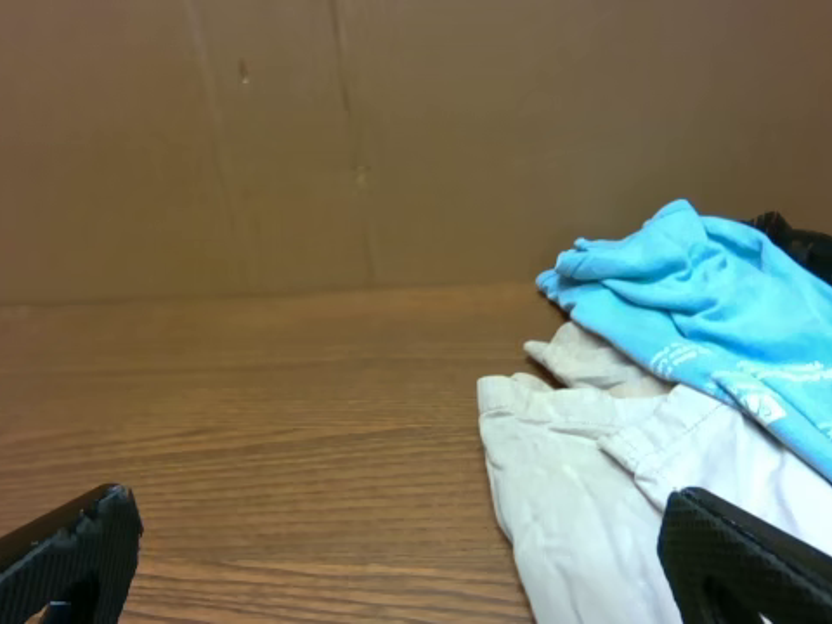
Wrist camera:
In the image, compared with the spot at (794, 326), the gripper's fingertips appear lower.
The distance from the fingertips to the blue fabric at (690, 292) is 390 mm.
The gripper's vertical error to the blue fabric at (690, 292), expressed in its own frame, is 89 mm down.
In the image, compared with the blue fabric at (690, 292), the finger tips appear lower.
